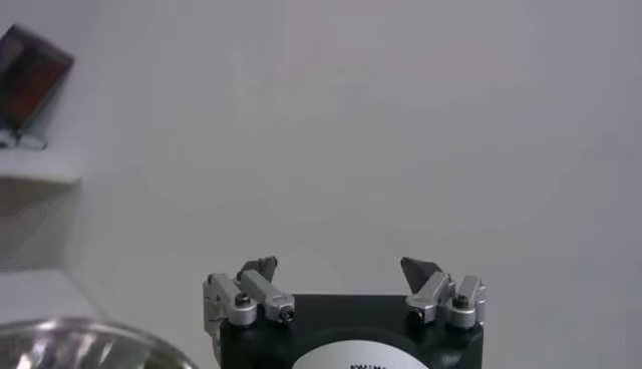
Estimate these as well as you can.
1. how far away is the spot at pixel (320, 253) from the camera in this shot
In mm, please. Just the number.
532
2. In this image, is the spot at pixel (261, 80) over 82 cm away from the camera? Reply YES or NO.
NO
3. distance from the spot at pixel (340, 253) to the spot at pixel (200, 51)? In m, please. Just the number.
0.526
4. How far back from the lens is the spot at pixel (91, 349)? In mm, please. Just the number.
411
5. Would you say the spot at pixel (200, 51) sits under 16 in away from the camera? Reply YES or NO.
NO
